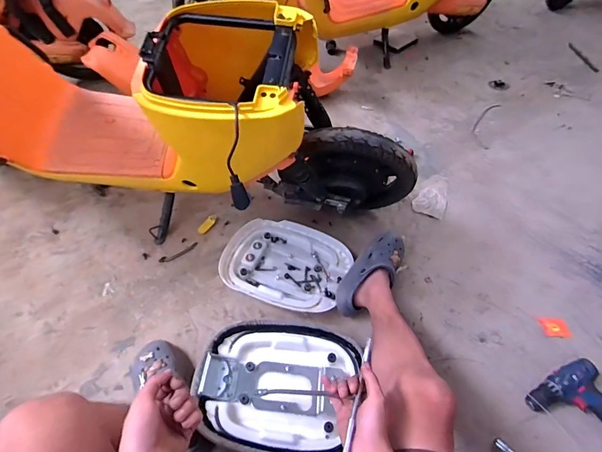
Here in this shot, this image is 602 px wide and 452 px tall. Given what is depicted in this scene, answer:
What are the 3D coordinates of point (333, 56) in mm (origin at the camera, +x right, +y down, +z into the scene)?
(161, -842, 1855)

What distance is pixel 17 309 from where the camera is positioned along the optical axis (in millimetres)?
956

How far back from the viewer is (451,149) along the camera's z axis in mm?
1433

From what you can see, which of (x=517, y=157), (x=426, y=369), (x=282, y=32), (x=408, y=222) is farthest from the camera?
(x=517, y=157)

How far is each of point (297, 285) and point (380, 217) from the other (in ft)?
1.251

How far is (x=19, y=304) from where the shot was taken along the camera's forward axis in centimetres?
96.7

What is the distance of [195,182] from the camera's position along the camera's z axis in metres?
0.961

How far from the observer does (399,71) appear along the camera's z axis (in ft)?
5.705

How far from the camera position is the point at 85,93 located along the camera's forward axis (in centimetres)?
103.5

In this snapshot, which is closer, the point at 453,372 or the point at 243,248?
the point at 453,372

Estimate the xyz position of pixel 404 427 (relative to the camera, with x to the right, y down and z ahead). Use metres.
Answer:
(0.151, 0.296, 0.548)

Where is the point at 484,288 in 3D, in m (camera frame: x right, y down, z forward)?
(0.506, 0.171, 1.032)

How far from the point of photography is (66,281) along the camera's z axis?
40.27 inches

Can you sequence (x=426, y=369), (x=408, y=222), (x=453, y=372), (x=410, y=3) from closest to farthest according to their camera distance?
1. (x=426, y=369)
2. (x=453, y=372)
3. (x=408, y=222)
4. (x=410, y=3)

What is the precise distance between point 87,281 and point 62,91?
51.7 centimetres

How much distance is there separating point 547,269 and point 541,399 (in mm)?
409

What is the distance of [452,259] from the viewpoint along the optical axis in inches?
42.98

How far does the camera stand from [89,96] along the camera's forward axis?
103.6 cm

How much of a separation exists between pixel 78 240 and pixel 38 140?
0.982ft

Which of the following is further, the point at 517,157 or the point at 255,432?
the point at 517,157

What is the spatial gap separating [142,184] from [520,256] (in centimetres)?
108.7

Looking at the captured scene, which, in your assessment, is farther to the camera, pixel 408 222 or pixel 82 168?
pixel 408 222

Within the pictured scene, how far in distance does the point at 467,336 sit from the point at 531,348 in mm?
158
